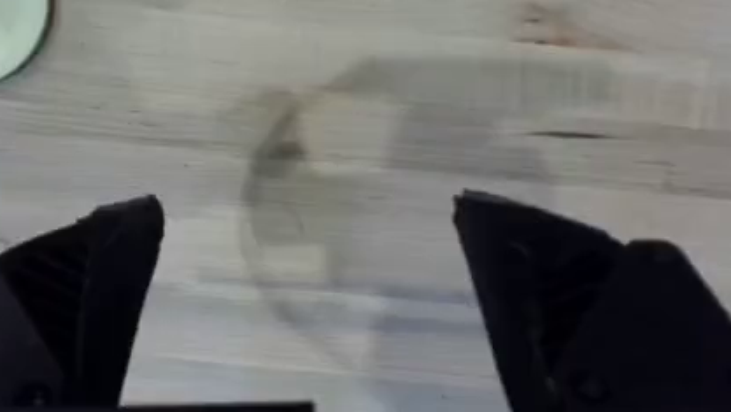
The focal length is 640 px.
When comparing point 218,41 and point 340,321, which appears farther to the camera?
point 340,321

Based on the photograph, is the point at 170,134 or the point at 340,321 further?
the point at 340,321

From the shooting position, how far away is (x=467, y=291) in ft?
1.466

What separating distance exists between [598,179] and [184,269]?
0.930ft

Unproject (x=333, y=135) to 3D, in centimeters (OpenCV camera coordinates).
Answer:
(-2.1, -4.7, 42.5)

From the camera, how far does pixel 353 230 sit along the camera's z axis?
434 millimetres

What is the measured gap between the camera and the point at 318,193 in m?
0.429

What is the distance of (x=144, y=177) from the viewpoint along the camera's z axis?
41.8cm

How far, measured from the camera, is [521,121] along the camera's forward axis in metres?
0.434

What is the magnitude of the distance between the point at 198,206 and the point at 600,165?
26.9 cm

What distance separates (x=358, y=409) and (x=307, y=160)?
17.5 cm

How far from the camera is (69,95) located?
40.6 centimetres

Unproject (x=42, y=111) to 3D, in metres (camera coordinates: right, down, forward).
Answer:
(-0.215, -0.063, 0.406)

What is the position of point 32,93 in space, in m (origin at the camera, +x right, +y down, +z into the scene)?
(-0.221, -0.074, 0.404)

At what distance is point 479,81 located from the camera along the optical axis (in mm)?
428

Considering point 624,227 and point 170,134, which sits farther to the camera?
point 624,227

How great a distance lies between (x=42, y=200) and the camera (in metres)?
0.414

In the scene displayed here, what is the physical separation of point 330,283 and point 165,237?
0.379ft

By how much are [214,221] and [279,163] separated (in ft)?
0.193

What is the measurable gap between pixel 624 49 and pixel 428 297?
0.684ft

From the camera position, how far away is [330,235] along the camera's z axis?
1.423 ft
